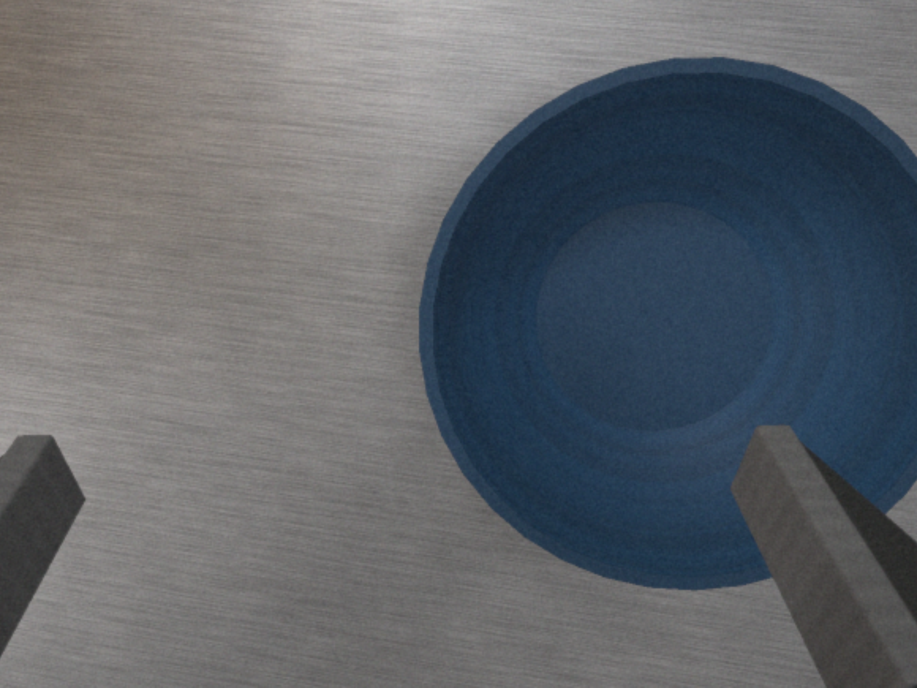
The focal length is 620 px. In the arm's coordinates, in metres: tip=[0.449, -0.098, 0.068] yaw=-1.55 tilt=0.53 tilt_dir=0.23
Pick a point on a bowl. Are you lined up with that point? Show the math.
Bowl: pixel (686, 312)
Where the gripper would land: (449, 378)
Offset right in the image: about 0.058 m
Offset up in the image: about 0.013 m
Image right, in the arm's axes = (cos(yaw), sin(yaw)) = (cos(-1.55), sin(-1.55)) = (0.021, -1.000)
Image up, in the arm's axes = (-sin(yaw), cos(yaw)) = (1.000, 0.021)
Move = offset right * image right + offset up * image up = 0.058 * (0.021, -1.000) + 0.013 * (1.000, 0.021) = (0.014, -0.058) m
Goal = tip + move = (0.449, -0.098) + (0.014, -0.058) = (0.463, -0.156) m
Length of the move = sqrt(0.014^2 + (-0.058)^2) = 0.060 m
Lined up (within 0.02 m)? 0.060 >= 0.02, so no
